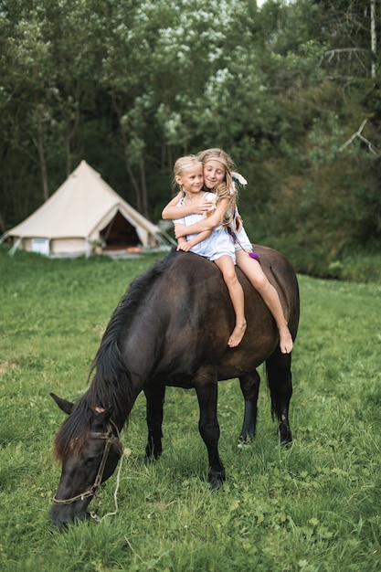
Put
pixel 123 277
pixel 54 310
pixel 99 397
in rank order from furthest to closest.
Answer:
pixel 123 277, pixel 54 310, pixel 99 397

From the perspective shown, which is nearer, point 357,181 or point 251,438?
point 251,438

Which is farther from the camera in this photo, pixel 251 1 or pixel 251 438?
pixel 251 1

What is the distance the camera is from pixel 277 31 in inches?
1024

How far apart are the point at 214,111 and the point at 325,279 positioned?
8.54 m

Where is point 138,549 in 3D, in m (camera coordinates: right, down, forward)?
(-0.29, 1.45, 2.79)

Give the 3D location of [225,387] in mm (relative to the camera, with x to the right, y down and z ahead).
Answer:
(388, 1139, 5656)

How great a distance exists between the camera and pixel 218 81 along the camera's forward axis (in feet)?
68.5

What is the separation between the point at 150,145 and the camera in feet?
85.6

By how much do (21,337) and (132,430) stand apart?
3.67 meters

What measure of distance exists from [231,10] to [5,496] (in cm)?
2310

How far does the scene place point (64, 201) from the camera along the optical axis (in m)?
18.2

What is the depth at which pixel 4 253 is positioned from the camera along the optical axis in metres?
16.4

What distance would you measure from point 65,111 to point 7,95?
283cm

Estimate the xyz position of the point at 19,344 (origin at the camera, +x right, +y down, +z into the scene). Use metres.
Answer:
(-2.36, 0.81, 6.99)

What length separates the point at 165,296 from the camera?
3.30 metres

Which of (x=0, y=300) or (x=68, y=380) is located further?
(x=0, y=300)

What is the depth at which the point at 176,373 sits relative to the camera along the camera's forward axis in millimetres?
3258

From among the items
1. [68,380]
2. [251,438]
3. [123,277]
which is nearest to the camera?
[251,438]

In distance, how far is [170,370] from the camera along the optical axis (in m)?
3.24

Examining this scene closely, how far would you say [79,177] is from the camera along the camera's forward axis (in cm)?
1861

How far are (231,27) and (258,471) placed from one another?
874 inches

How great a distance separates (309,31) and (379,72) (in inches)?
137
